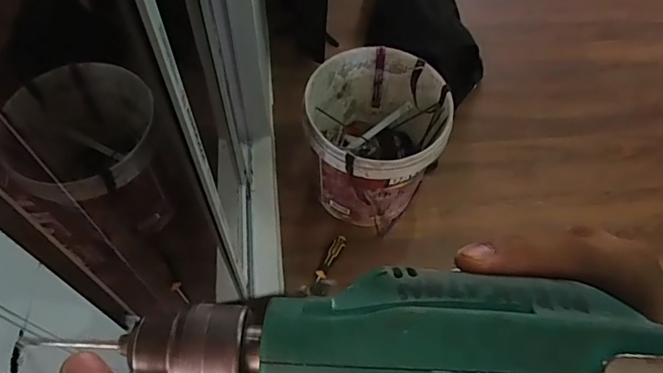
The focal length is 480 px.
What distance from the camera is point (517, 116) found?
147.7 centimetres

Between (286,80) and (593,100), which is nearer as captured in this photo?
(286,80)

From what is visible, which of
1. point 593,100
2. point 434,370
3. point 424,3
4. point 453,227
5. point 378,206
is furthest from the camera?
point 593,100

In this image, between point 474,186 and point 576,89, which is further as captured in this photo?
point 576,89

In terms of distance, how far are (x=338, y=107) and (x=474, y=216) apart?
17.88 inches

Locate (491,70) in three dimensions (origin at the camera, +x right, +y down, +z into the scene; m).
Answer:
(0.506, -0.366, 1.542)

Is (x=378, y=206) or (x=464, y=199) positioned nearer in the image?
(x=378, y=206)

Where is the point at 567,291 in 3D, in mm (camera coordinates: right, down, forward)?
(81, 36, 168)

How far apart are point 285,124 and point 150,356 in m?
1.21

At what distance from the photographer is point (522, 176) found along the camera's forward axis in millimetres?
1346

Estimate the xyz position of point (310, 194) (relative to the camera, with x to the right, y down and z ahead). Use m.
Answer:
(-0.055, 0.022, 1.274)

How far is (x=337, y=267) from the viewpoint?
113.5 cm

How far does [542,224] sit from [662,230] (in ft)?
1.14

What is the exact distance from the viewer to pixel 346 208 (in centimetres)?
116.5

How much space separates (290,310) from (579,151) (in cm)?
147.8

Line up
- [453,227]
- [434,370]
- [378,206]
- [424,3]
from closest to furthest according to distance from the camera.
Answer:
[434,370], [378,206], [453,227], [424,3]

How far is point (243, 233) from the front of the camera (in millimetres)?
1087

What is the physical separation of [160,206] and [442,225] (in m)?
0.70

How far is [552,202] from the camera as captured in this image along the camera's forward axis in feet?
4.20

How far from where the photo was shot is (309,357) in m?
0.15

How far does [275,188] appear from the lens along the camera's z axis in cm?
123.1

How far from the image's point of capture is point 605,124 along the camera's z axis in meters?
1.52

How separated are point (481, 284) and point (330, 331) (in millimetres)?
54
